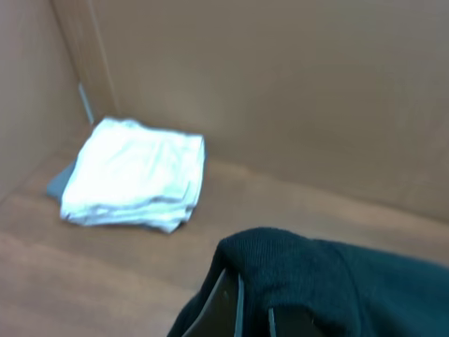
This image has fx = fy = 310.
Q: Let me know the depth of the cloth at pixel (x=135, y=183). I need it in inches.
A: 26.4 in.
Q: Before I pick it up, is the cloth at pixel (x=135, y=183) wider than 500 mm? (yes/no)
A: No.
